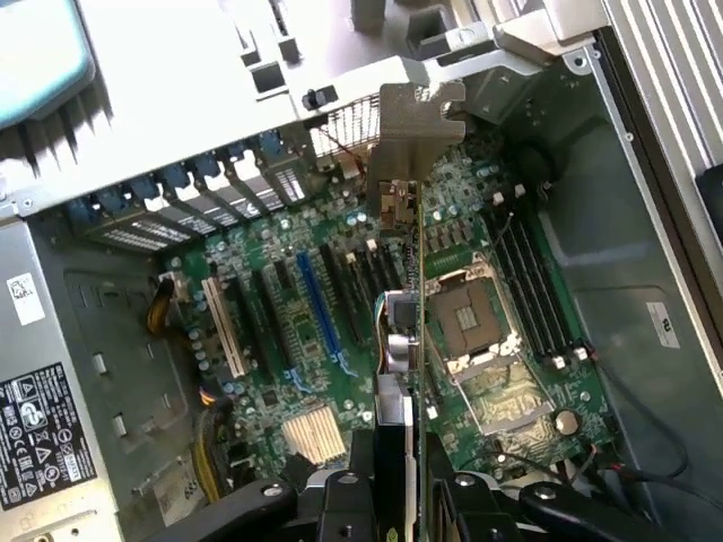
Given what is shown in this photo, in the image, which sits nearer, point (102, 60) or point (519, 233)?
point (519, 233)

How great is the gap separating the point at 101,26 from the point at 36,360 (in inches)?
13.69

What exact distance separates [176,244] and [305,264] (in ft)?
0.37

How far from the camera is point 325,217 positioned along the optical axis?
1.284ft

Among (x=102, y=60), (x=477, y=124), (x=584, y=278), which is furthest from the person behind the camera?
(x=102, y=60)

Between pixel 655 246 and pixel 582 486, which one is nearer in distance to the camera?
pixel 655 246

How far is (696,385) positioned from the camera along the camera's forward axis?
0.26 m

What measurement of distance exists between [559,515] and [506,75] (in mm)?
259

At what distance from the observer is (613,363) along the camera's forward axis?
0.35 m

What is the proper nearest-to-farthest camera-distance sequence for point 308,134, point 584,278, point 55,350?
point 55,350
point 308,134
point 584,278

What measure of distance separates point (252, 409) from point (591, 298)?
11.57 inches

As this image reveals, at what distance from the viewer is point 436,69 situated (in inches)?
10.20

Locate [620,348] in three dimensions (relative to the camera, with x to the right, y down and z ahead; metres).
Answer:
(0.198, 0.055, 0.336)

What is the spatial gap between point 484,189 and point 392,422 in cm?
31.4

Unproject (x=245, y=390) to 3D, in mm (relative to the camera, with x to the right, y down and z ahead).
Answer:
(-98, 97, 379)

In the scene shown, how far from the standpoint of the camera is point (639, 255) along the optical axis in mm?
268

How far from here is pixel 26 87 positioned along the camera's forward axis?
1.262 feet

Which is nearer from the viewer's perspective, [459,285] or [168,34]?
[459,285]

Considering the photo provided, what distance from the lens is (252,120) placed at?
0.24 m

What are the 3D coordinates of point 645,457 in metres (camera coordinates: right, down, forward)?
(0.228, 0.145, 0.351)

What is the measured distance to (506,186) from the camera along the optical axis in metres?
0.39

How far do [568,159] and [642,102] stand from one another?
7.3 cm

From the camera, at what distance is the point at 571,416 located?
37.8 cm
